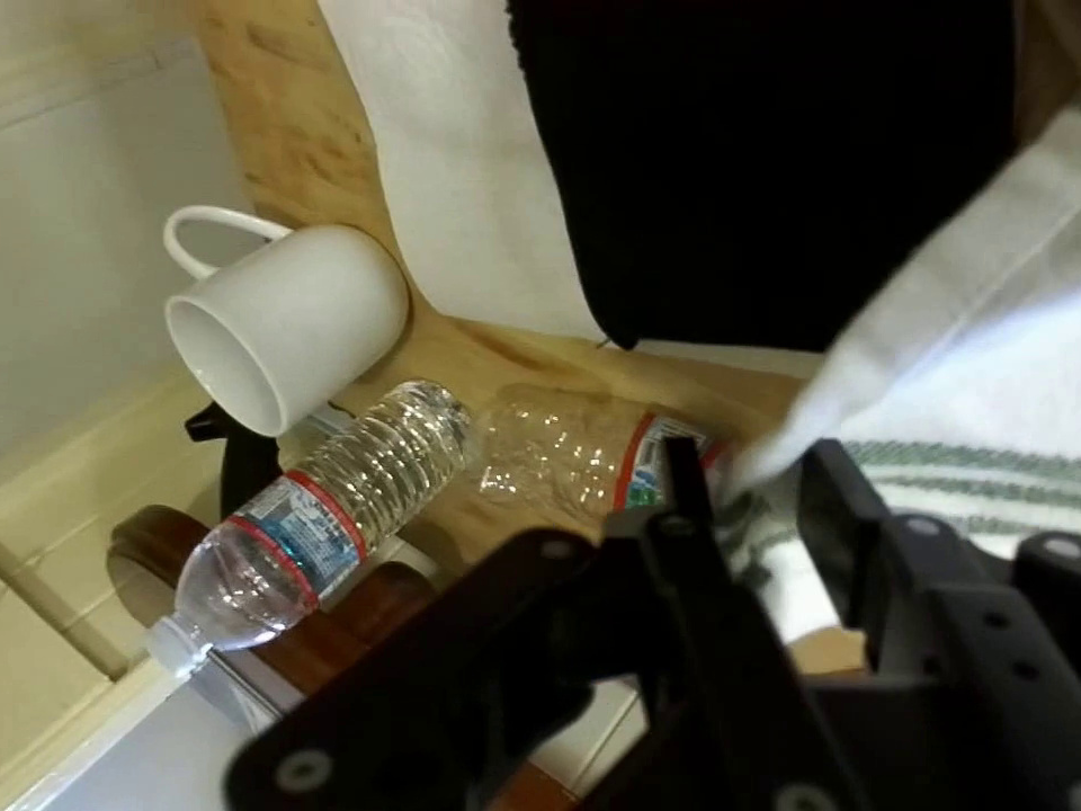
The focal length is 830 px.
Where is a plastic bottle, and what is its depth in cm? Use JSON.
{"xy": [286, 547], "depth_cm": 39.8}
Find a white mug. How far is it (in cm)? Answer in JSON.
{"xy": [286, 319], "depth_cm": 39.5}
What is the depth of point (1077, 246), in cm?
17.6
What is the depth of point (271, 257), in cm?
41.1
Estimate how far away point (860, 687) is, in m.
0.096
